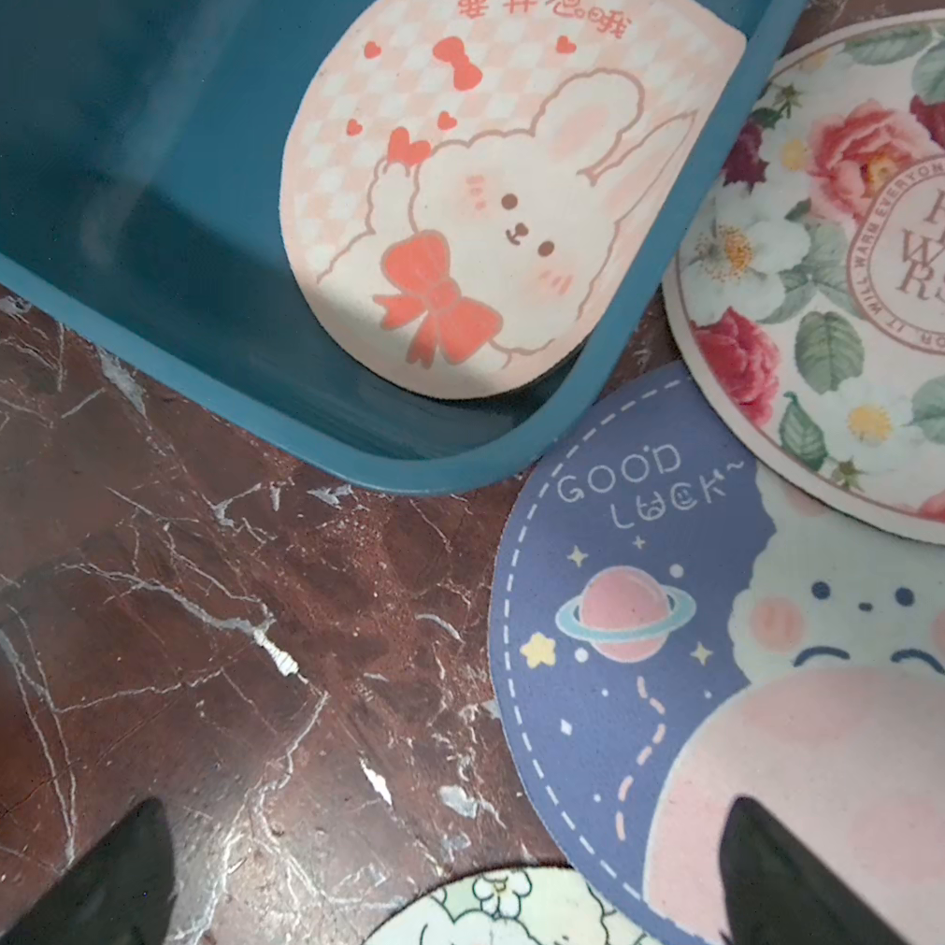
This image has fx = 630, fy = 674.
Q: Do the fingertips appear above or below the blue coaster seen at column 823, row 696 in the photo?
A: In the photo, the fingertips are below the blue coaster seen at column 823, row 696.
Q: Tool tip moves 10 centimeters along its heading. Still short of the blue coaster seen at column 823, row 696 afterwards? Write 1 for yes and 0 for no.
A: 0
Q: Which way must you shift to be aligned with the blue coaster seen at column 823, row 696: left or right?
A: The blue coaster seen at column 823, row 696? right.
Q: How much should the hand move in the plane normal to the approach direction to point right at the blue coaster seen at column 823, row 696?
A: You'd move 11.3 centimeters right and 5.2 centimeters down.
